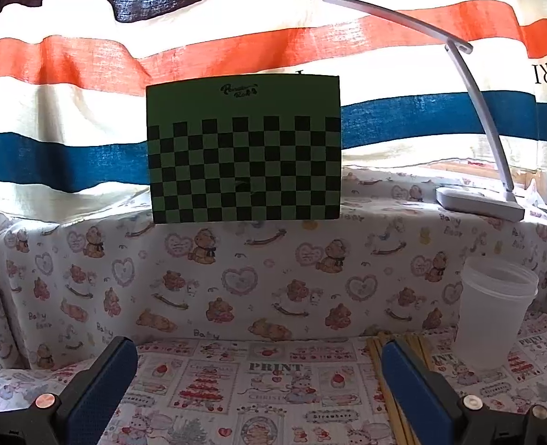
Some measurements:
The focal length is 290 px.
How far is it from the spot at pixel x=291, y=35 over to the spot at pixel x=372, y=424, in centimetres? 47
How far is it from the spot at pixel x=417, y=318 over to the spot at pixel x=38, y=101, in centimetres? 55
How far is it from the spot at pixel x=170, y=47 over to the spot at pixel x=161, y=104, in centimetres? 12
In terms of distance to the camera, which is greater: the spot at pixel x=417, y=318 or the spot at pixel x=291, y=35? spot at pixel x=291, y=35
